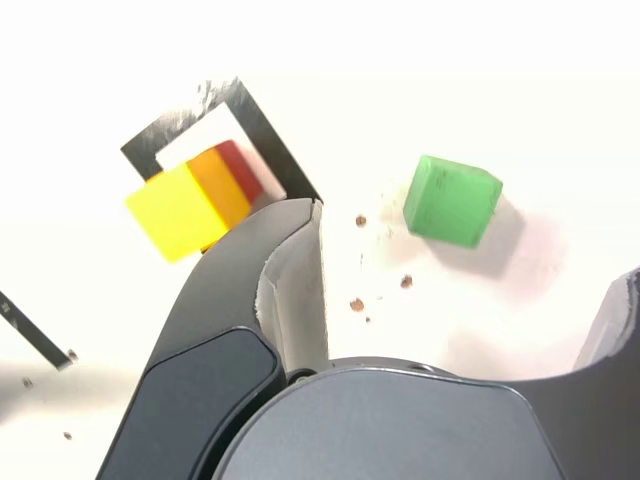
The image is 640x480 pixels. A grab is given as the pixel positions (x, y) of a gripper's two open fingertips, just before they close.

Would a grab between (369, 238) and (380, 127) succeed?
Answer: No

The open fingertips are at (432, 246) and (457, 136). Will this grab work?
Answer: Yes

